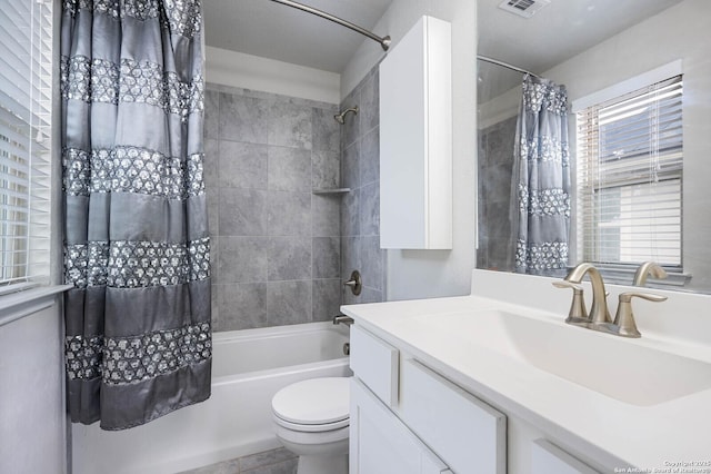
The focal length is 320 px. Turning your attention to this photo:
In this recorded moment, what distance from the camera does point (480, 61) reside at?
1.22m

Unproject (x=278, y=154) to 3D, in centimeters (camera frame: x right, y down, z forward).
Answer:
(-59, -64, 248)

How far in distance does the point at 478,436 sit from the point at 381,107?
146 centimetres

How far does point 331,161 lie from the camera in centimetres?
265

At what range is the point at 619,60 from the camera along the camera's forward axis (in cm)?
79

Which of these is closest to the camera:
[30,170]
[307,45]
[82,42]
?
[30,170]

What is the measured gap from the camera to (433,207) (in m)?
1.30

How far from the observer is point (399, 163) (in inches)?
57.2

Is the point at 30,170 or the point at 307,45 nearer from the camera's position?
the point at 30,170

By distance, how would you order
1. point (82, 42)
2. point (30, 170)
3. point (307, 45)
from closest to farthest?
point (30, 170), point (82, 42), point (307, 45)

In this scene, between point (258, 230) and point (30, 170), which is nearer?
point (30, 170)

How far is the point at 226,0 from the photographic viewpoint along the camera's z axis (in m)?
1.83

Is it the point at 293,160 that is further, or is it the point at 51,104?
the point at 293,160

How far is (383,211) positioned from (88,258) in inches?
50.5

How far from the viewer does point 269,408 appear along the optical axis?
1.70 meters

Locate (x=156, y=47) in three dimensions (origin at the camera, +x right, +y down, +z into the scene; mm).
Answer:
(-886, -841, 1430)

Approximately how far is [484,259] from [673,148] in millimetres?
611

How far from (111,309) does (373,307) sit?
1098mm

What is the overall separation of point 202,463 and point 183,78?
1859mm

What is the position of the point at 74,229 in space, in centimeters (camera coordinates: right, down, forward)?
(-114, -3, 131)

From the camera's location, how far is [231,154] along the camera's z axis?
2.34 meters

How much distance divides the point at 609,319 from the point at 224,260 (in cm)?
219

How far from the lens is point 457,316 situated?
36.2 inches
